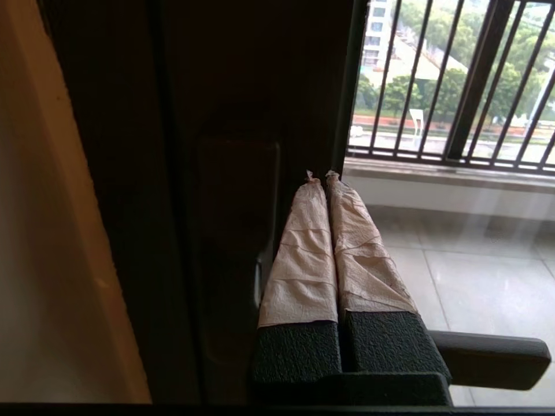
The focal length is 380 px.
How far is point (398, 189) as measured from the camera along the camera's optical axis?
1.98m

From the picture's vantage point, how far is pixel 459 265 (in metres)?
1.75

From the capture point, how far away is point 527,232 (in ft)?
6.36

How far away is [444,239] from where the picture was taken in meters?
1.90

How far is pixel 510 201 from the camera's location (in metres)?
1.94

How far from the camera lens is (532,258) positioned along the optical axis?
70.71 inches

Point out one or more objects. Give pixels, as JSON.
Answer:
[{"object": "narrow dark handle", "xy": [237, 231]}]

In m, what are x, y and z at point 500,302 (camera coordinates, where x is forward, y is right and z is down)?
(1.580, 0.970, 0.411)

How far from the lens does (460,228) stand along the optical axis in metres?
1.96

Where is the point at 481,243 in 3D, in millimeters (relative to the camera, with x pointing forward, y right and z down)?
(1878, 1051, 182)

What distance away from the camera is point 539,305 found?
156.7cm
